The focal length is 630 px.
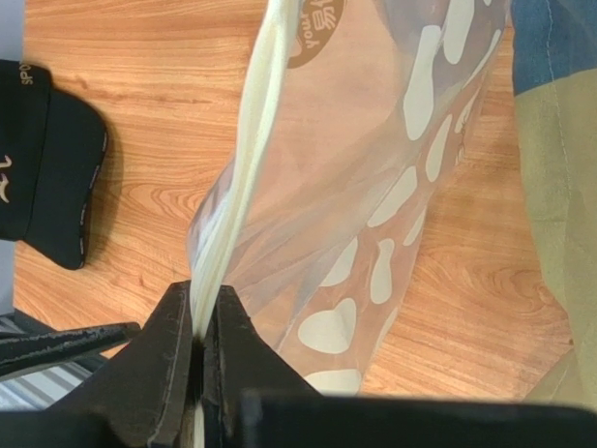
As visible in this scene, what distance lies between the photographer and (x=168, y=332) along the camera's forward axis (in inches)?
4.25

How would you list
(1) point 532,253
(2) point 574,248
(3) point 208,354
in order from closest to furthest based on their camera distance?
(3) point 208,354, (2) point 574,248, (1) point 532,253

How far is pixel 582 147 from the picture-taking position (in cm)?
27.6

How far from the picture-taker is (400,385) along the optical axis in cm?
41.3

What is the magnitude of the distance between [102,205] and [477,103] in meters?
0.35

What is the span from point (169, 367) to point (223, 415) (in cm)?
2.3

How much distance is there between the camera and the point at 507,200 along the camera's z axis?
36.9cm

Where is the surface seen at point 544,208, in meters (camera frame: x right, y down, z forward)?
(0.112, -0.007, 0.312)

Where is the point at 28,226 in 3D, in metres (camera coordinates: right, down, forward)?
(-0.270, 0.003, 0.591)

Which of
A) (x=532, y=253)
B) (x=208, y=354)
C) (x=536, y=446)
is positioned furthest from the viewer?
(x=532, y=253)

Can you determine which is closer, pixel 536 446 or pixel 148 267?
pixel 536 446

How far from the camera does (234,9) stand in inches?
18.37

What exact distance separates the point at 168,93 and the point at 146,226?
0.387ft

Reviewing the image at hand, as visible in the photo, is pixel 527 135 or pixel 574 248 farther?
pixel 527 135

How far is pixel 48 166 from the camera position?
0.56 metres

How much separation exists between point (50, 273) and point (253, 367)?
1.956 ft

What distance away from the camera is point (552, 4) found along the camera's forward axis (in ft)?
0.95

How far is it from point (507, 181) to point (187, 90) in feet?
0.85

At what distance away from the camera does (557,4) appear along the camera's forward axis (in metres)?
0.28

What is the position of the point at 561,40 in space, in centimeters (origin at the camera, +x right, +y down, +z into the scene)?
(10.9, -7.8, 28.5)

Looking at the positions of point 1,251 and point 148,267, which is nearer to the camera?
point 148,267

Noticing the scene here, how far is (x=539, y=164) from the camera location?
31.1cm

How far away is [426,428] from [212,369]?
0.206ft
